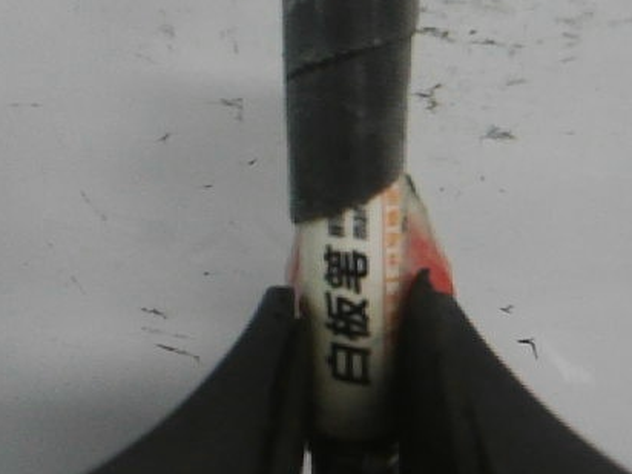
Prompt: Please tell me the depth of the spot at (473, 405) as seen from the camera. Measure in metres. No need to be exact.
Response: Close to 0.09 m.

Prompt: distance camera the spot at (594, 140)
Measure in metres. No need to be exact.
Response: 0.18 m or so.

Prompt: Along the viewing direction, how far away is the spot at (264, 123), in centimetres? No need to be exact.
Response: Estimated at 19 cm.

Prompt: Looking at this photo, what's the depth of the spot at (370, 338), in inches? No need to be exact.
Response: It's 4 in away.

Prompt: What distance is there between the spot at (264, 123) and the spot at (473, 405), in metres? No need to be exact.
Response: Looks like 0.12 m.

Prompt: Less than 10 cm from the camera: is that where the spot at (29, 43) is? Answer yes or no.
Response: no

